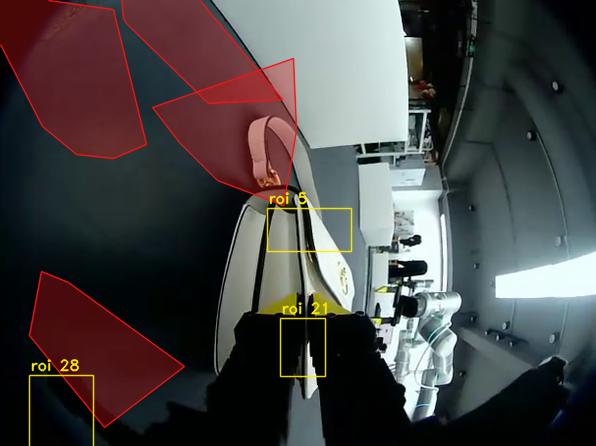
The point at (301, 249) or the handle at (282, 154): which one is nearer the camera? The point at (301, 249)
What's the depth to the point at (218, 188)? ~13.8 cm
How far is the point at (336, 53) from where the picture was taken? ~14.1 cm
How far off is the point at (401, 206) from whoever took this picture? ~526.6 cm
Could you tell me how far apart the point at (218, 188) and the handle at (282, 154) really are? ~11.0 cm
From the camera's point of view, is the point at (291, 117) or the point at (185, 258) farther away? The point at (291, 117)
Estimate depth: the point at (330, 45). ~13.4 cm
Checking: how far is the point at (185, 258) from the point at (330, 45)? ~20.5 cm
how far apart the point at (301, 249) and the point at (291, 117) ~19.3 cm
